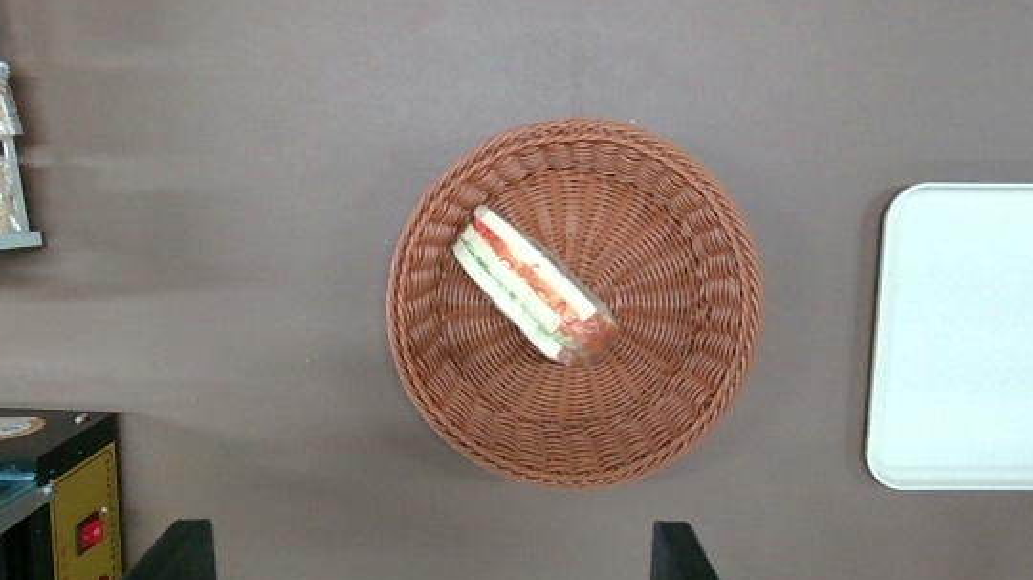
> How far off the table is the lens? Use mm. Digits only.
628
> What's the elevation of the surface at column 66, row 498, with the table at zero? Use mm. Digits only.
79
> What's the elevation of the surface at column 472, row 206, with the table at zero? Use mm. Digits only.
25
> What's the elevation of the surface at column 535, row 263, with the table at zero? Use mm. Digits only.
90
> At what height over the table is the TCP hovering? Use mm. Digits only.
474
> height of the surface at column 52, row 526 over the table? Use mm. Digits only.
100
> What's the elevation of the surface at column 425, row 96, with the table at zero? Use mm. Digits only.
0
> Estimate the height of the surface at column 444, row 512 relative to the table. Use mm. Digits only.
0
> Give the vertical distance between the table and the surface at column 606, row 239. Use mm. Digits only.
17
